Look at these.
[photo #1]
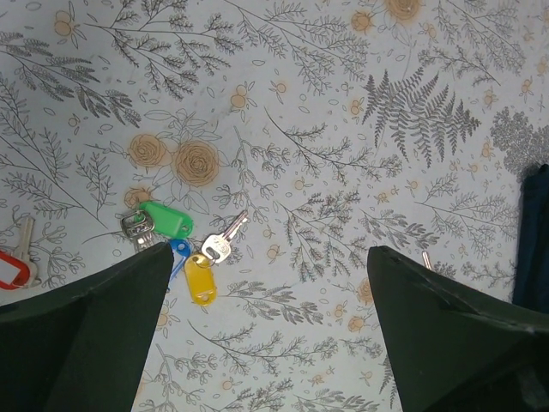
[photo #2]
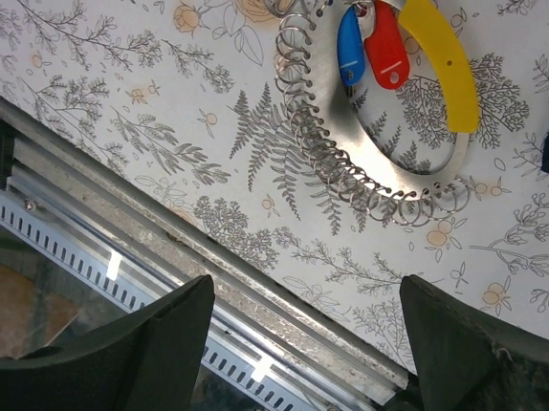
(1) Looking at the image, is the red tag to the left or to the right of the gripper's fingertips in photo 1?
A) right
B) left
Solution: B) left
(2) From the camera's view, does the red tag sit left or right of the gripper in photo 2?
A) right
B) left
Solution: A) right
